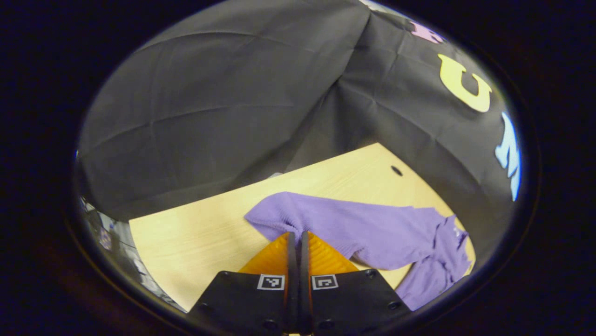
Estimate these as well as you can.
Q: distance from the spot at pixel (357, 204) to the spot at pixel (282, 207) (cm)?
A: About 13.4 centimetres, straight-line.
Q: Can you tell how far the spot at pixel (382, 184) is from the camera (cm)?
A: 32.4 centimetres, roughly.
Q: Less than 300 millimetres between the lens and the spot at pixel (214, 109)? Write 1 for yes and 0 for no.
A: 0
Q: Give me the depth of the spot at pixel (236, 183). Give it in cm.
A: 87.6 centimetres from the camera.
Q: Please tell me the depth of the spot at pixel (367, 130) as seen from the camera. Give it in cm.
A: Approximately 71.8 centimetres.
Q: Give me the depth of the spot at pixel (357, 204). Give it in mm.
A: I'd estimate 237 millimetres.
